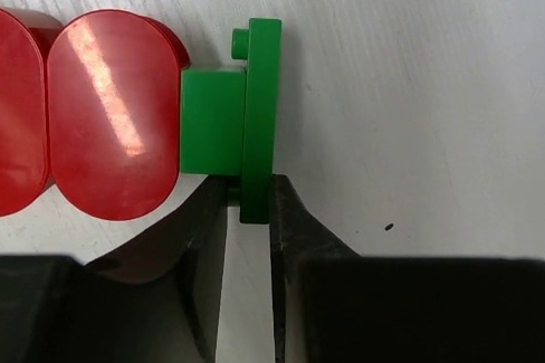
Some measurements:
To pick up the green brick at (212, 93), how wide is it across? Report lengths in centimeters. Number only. 1.8
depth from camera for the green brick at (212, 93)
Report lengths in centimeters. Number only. 13.0
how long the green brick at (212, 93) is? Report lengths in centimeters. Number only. 3.1
